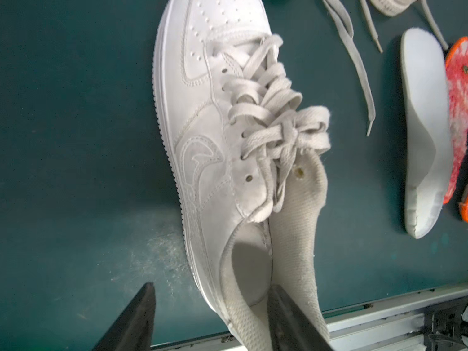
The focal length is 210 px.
For the fingertips to meet the white shoe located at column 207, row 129, what sideways, vertical and forward/back shift is required?
The gripper-frame move from the fingertips to the white shoe is 0.004m left, 0.054m up and 0.081m forward.
